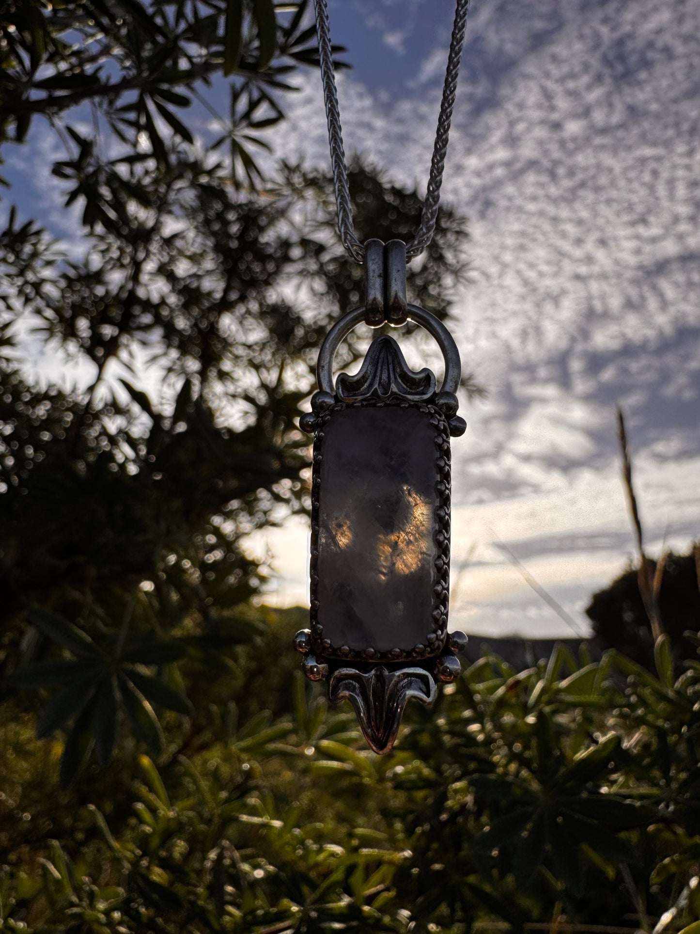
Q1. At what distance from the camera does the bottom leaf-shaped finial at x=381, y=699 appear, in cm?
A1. 11.2

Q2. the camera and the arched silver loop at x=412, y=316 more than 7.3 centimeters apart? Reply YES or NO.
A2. YES.

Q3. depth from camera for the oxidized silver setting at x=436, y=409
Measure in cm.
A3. 12.1

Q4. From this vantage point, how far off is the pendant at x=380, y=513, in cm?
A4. 11.7

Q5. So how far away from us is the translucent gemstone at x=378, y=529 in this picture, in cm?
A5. 11.6

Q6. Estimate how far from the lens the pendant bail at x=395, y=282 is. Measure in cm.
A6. 11.9

